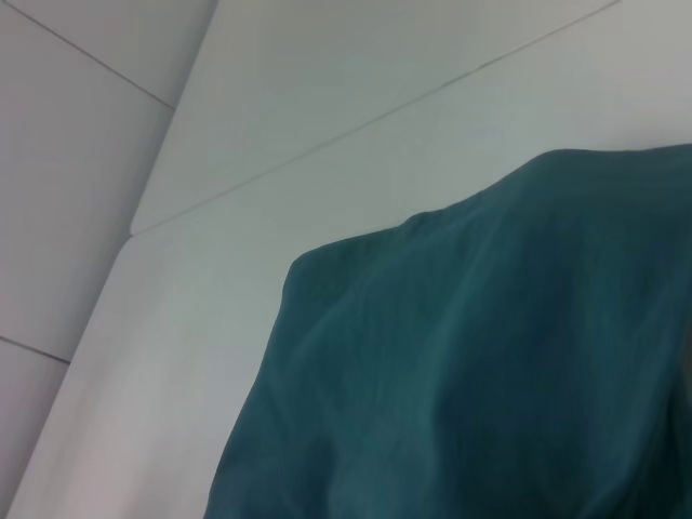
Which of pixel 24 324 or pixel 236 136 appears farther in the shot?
pixel 24 324

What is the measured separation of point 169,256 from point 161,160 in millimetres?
235

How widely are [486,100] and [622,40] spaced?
8.5 centimetres

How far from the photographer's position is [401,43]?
0.51 meters

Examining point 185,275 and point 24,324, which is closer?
point 185,275

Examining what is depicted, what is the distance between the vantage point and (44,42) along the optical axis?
866 mm

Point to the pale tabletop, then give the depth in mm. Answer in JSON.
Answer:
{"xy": [323, 162], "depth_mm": 521}

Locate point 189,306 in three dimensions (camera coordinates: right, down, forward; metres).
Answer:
(-0.149, 0.040, 0.602)

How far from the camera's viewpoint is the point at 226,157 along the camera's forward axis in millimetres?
701

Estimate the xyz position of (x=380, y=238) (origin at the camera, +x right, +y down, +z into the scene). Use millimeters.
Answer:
(17, -15, 399)

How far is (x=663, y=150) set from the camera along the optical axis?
275 millimetres

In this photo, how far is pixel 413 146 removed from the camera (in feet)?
1.42

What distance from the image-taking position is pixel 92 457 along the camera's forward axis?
624 mm

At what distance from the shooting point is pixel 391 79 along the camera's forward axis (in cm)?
49.5

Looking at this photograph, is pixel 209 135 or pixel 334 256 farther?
pixel 209 135

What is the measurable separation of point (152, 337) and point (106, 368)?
0.10m

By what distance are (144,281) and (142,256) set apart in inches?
2.21

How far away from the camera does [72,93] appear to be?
0.89 meters
